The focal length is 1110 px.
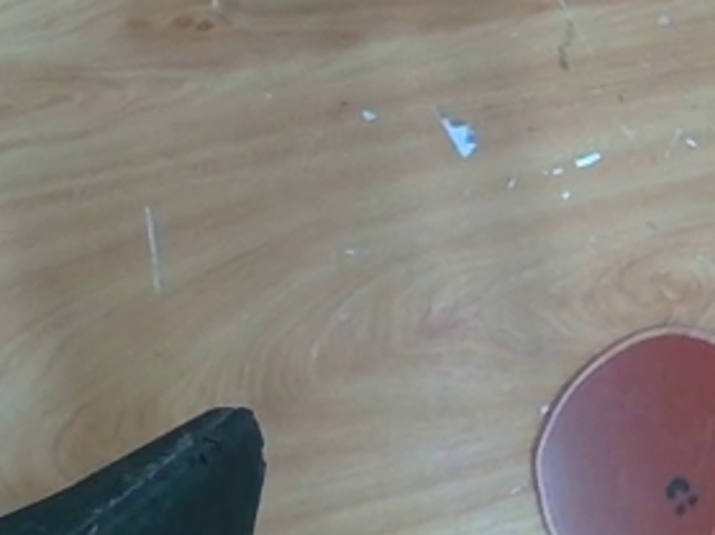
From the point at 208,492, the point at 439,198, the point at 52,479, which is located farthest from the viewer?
the point at 439,198

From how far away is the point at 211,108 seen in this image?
316 millimetres

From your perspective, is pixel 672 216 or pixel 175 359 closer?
pixel 175 359

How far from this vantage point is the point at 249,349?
12.44 inches

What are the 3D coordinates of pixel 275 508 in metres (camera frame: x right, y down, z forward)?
(-0.022, 0.068, 0.316)

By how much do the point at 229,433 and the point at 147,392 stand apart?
174 millimetres

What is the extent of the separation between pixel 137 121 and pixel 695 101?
17.3cm

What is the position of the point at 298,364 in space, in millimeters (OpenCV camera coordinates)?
(-15, 28, 319)

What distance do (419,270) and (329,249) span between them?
0.089 ft

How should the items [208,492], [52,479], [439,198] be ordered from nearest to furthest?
1. [208,492]
2. [52,479]
3. [439,198]

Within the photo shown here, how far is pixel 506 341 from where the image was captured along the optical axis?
33.4 centimetres

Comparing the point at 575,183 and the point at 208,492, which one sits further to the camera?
the point at 575,183

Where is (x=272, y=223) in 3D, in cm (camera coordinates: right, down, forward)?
(-2.2, -1.2, 31.9)

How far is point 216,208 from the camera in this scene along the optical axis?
1.036ft

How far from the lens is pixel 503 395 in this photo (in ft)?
1.091

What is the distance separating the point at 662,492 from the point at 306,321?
127 mm

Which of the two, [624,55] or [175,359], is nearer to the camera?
[175,359]

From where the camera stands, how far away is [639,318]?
0.344 meters

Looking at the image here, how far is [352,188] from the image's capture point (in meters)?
0.325

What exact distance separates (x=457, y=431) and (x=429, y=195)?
7.0 cm

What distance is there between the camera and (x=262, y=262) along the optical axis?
31.8cm

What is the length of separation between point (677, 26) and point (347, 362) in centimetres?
15.3

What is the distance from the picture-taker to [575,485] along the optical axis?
337 millimetres
